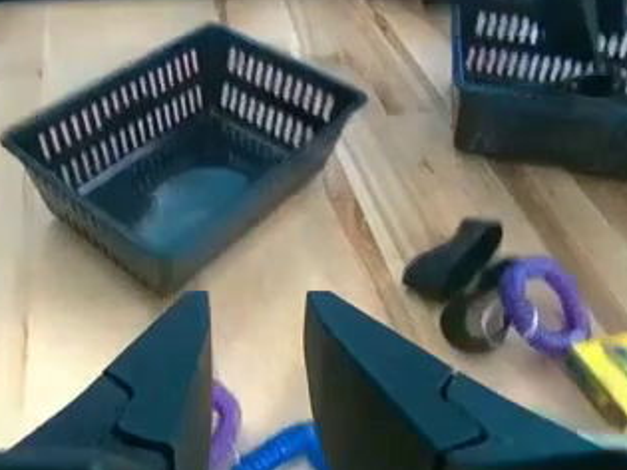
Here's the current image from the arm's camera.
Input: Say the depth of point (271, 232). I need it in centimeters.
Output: 34.1cm
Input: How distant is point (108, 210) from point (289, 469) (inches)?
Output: 6.4in
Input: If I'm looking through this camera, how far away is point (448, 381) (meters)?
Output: 0.076m
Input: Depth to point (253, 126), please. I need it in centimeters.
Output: 38.9cm
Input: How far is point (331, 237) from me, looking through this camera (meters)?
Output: 0.346m
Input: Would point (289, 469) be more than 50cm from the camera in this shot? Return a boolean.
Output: false
